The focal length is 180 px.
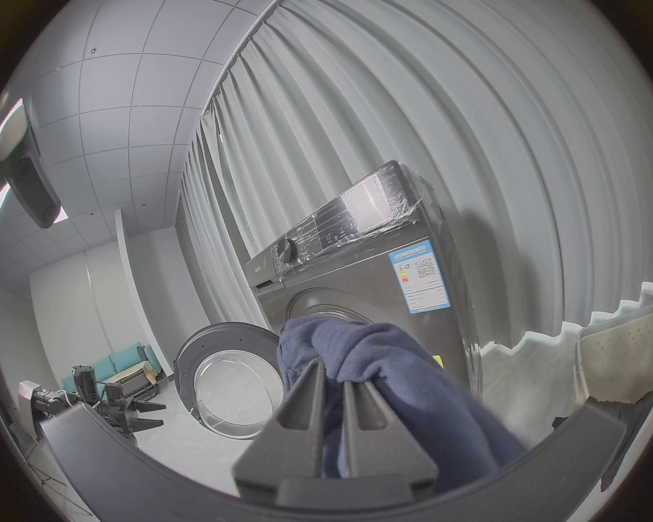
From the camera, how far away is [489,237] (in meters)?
0.562

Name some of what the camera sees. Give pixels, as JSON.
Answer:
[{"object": "cloth", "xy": [406, 388]}]

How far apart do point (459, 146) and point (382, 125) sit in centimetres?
33.3

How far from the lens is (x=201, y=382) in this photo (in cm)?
44.3

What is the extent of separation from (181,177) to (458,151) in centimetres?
356.8

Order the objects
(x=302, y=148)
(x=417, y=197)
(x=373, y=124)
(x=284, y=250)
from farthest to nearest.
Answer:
(x=302, y=148)
(x=373, y=124)
(x=284, y=250)
(x=417, y=197)

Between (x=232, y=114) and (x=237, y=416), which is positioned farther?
(x=232, y=114)

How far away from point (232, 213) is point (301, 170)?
2.684 ft

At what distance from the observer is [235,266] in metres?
1.574

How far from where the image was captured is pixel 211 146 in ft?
4.824

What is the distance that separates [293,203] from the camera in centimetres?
117.0

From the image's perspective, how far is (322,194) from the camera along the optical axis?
40.83 inches

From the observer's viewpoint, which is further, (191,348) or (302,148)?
(302,148)

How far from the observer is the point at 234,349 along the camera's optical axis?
1.634 ft

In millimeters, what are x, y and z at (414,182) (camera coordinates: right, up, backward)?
(132, 119, -245)

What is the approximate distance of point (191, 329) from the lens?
128.84 inches

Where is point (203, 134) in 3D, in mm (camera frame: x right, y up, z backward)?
(-1376, 1414, -1553)

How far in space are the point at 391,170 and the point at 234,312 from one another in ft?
7.318
